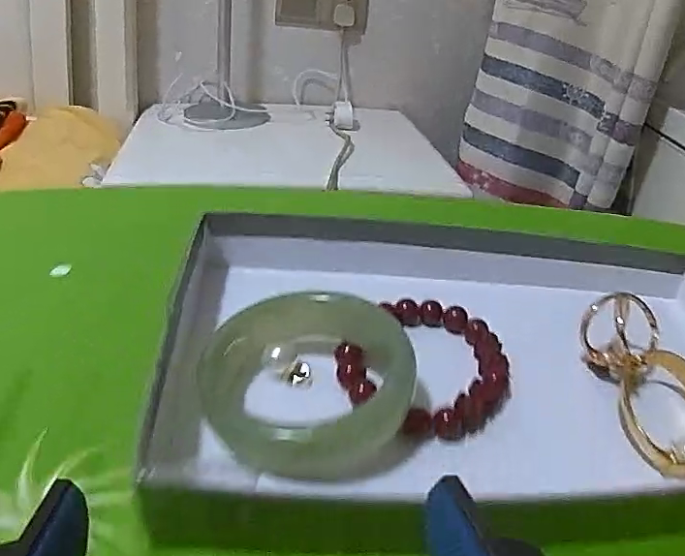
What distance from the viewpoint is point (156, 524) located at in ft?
0.509

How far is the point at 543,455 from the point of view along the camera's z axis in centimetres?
21.4

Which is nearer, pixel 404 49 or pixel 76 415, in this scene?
pixel 76 415

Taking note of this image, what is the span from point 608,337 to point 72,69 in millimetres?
1061

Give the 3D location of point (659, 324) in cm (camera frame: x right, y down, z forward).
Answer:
(18.4, 2.2, 31.0)

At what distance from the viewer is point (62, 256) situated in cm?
29.7

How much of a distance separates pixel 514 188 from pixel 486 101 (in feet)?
0.480

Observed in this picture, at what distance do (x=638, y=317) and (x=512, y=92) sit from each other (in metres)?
0.653

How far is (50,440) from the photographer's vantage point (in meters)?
0.189

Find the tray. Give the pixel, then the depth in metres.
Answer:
(503, 269), 0.316 metres

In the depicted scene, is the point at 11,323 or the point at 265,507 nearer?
the point at 265,507

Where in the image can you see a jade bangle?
(309, 385)

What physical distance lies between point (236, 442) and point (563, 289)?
21.7 cm

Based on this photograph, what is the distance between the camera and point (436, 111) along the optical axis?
47.30 inches

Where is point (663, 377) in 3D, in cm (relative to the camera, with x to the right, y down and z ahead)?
(16.2, 4.5, 26.6)

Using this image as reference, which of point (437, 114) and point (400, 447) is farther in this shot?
point (437, 114)

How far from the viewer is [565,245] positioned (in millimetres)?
317

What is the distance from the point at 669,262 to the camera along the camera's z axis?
1.071ft

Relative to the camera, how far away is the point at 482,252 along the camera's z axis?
1.023ft
